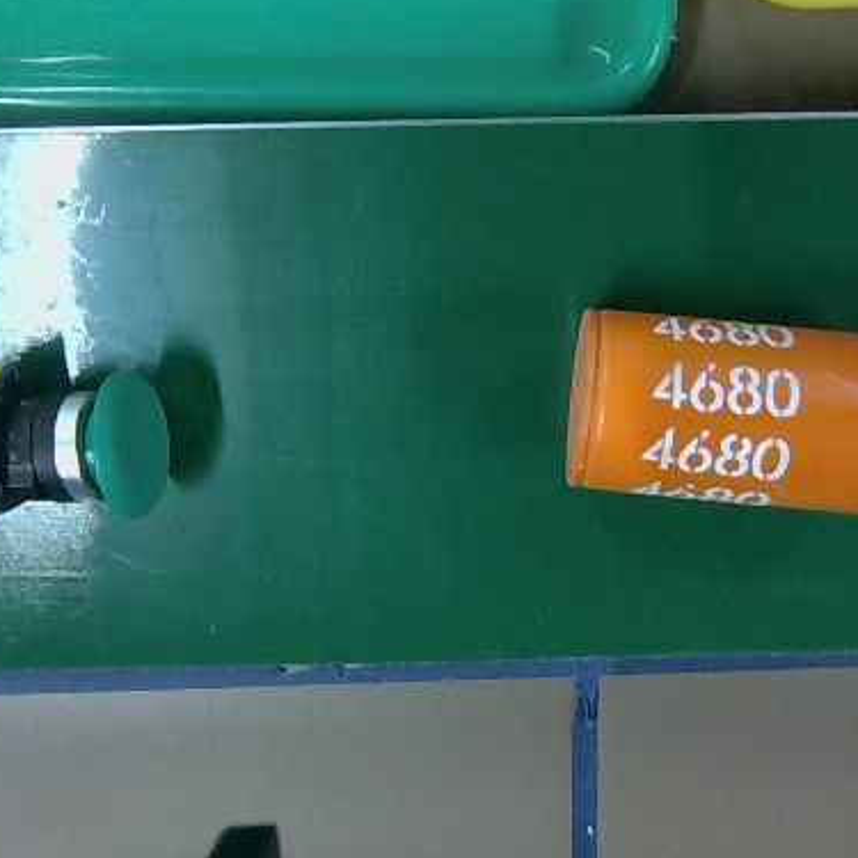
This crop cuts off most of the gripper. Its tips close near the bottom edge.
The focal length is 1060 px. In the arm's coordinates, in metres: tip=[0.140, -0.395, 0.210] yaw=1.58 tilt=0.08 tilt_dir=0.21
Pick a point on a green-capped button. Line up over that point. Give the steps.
Green-capped button: at (126, 438)
Where the gripper would land: (553, 566)
Gap right in the image ≈ -0.109 m
Gap up in the image ≈ 0.043 m
Image right, in the arm's axes = (cos(yaw), sin(yaw)) = (cos(1.58), sin(1.58)) = (-0.009, 1.000)
Image up, in the arm's axes = (-sin(yaw), cos(yaw)) = (-1.000, -0.009)
Move = gap right × image right + gap up × image up = -0.109 × (-0.009, 1.000) + 0.043 × (-1.000, -0.009) = (-0.042, -0.109) m
New position = tip + move = (0.140, -0.395) + (-0.042, -0.109) = (0.098, -0.504) m
Distance to move = √((-0.042)² + (-0.109)²) = 0.117 m
Already lined up (within 0.02 m)? 0.117 ≥ 0.02, so no
